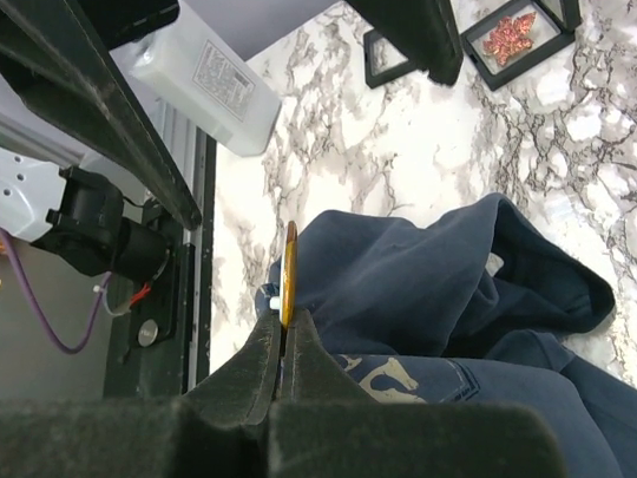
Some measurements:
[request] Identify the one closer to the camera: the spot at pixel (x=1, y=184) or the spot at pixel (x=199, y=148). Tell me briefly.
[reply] The spot at pixel (x=1, y=184), it seems.
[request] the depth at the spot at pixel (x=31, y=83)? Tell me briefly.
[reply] Depth: 143 millimeters.
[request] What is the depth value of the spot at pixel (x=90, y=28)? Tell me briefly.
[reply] The spot at pixel (x=90, y=28) sits about 106 millimeters away.
